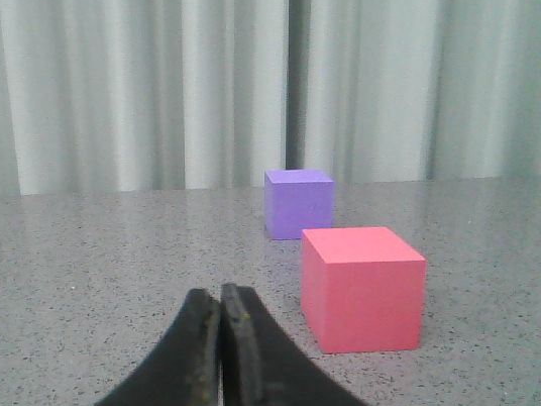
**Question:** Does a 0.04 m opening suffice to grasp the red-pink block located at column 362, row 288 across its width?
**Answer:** no

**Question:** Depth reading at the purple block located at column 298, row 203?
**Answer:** The purple block located at column 298, row 203 sits about 0.50 m away.

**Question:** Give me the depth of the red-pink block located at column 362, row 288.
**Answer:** I'd estimate 0.30 m.

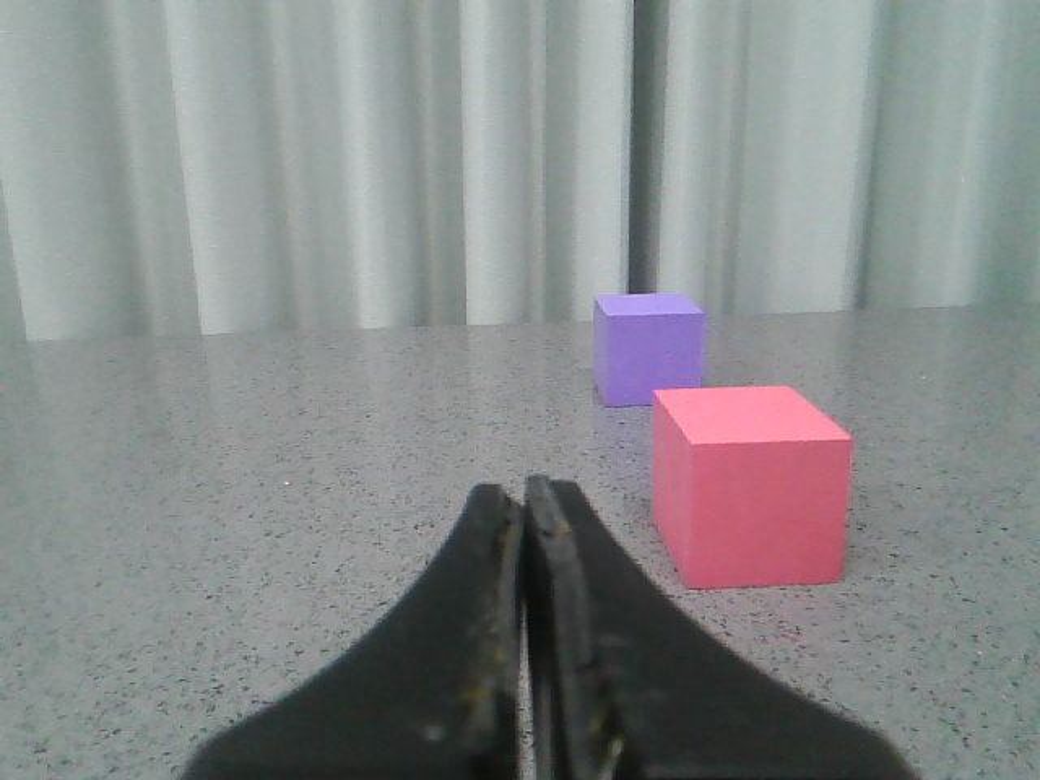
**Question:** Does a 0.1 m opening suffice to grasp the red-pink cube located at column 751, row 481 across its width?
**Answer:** yes

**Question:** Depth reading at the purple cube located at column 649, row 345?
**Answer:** The purple cube located at column 649, row 345 sits about 0.50 m away.

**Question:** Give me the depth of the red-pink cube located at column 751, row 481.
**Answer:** I'd estimate 0.30 m.

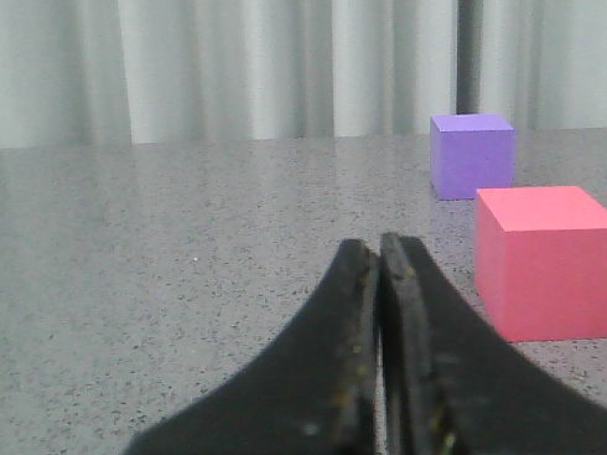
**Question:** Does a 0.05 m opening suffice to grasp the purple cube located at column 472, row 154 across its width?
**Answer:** no

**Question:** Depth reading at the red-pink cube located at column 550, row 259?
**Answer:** The red-pink cube located at column 550, row 259 sits about 0.30 m away.

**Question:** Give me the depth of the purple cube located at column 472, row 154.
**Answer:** I'd estimate 0.50 m.

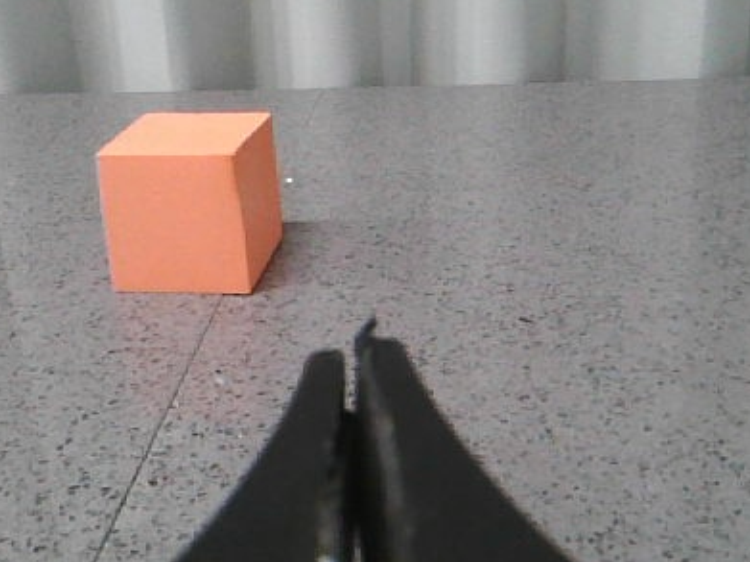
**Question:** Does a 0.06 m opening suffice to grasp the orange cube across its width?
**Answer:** no

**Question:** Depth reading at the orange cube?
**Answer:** The orange cube sits about 0.38 m away.

